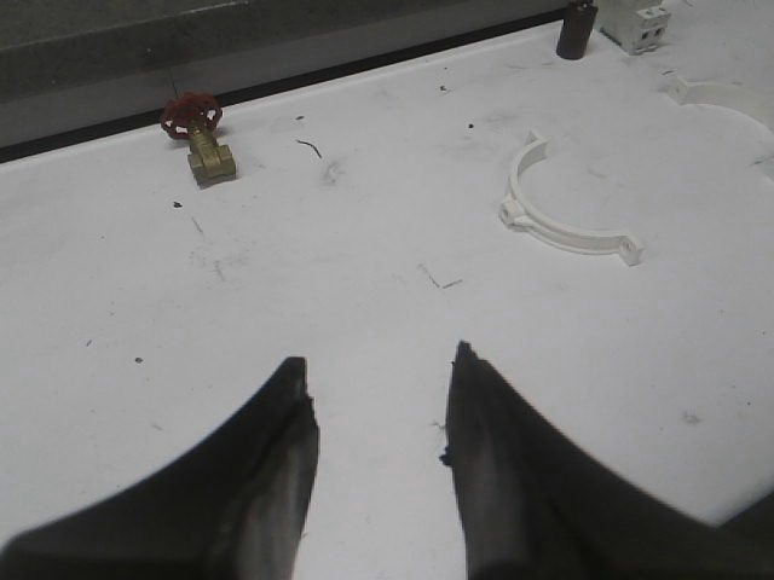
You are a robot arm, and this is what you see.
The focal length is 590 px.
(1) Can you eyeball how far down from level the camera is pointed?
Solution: 53°
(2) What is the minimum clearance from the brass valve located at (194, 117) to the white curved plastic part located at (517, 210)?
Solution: 8.6 inches
